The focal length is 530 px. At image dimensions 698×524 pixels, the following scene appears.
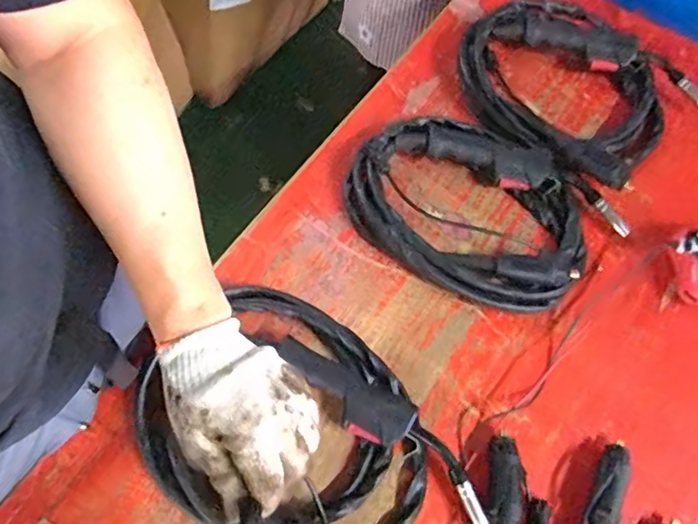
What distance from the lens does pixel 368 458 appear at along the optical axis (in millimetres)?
531

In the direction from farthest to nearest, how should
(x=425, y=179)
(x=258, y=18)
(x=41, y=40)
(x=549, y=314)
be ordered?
(x=258, y=18), (x=425, y=179), (x=549, y=314), (x=41, y=40)

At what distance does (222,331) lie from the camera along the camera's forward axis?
40.2 cm

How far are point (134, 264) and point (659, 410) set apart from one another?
562mm

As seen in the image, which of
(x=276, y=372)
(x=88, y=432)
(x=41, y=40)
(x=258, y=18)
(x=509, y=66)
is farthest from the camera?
(x=258, y=18)

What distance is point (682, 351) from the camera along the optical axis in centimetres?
61.4

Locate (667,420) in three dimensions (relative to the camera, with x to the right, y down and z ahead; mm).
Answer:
(348, 173, 586)

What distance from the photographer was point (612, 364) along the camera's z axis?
0.61 metres

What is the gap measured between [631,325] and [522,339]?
0.13 meters

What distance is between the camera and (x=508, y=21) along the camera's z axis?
2.520 feet

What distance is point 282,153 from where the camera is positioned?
1479mm

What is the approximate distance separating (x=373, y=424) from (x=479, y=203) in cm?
31.4

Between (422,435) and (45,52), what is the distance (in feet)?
1.48

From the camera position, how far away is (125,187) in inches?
14.67

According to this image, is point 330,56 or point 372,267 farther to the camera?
point 330,56

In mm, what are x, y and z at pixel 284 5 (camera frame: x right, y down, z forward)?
(-159, -624, 1320)

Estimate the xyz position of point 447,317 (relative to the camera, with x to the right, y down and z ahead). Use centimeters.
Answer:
(11.3, 6.5, 61.6)

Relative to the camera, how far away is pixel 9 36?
1.099 ft

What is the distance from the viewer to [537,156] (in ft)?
2.23

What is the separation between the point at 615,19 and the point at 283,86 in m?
0.85

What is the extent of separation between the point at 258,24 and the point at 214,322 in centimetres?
115.0

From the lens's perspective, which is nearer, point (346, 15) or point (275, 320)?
point (275, 320)

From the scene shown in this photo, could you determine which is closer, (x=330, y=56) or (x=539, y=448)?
(x=539, y=448)
